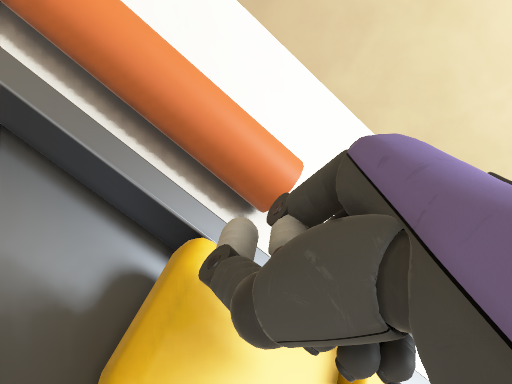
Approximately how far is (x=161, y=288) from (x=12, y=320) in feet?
0.23

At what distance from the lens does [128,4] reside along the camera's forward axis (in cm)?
35.8

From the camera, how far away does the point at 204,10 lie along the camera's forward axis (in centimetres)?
43.1

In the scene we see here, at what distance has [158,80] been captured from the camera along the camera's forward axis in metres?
0.27

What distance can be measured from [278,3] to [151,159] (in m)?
1.54

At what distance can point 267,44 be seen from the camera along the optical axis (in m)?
0.48

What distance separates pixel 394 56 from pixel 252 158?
1549 millimetres

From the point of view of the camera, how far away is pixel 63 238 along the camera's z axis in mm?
209

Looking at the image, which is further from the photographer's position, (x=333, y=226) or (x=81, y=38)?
(x=81, y=38)

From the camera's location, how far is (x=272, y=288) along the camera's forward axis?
0.10 m

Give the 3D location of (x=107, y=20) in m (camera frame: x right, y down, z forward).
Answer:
(-0.100, -0.115, 0.257)

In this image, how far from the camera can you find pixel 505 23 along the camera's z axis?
1419 mm

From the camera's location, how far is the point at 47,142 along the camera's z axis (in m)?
0.21

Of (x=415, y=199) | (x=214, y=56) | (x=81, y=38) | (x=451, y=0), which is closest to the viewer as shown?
(x=415, y=199)

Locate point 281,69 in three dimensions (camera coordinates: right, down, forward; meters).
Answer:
(0.032, -0.152, 0.475)

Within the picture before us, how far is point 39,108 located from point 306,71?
0.38 m

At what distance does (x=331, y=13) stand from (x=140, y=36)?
151.0 centimetres

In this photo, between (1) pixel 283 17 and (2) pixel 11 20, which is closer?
(2) pixel 11 20

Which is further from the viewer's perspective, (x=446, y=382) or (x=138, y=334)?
(x=138, y=334)

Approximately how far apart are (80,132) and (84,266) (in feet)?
0.24

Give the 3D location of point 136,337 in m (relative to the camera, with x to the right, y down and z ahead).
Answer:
(-0.050, 0.061, 0.161)

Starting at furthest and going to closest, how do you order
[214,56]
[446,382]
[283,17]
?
[283,17]
[214,56]
[446,382]

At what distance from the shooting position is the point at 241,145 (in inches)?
11.26
